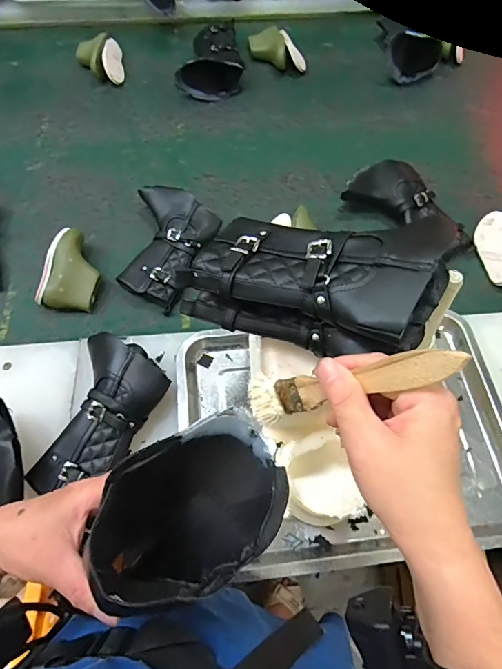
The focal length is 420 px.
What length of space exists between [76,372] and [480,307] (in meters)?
0.60

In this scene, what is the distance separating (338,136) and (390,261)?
62.8 cm

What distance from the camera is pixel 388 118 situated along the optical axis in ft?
2.84

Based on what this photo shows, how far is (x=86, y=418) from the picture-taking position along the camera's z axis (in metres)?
0.49

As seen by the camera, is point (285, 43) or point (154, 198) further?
point (285, 43)

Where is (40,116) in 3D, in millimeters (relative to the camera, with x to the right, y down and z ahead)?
(-422, -437, 850)

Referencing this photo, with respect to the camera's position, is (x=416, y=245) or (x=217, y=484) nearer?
(x=217, y=484)

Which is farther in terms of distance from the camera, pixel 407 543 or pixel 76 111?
pixel 76 111

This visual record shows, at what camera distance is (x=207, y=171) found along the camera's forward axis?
0.79m

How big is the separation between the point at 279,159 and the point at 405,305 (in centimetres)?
60.1

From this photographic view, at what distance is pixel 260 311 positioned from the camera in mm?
372

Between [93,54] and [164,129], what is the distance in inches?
9.02

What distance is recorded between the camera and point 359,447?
8.62 inches

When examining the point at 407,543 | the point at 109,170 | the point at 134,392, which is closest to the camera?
the point at 407,543

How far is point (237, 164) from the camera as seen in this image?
802mm

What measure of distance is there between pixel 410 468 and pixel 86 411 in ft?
1.30

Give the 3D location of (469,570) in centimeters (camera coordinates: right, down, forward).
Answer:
(10.5, 11.4, 20.5)

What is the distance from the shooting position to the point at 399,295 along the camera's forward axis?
30.2cm

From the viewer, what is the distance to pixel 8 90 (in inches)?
34.98

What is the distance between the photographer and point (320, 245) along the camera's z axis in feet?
1.09

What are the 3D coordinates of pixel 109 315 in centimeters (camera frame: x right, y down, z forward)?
(-21.5, -2.9, 64.7)

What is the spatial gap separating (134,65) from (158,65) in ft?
0.17

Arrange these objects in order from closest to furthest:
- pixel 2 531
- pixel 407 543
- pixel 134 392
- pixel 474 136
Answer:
1. pixel 407 543
2. pixel 2 531
3. pixel 134 392
4. pixel 474 136
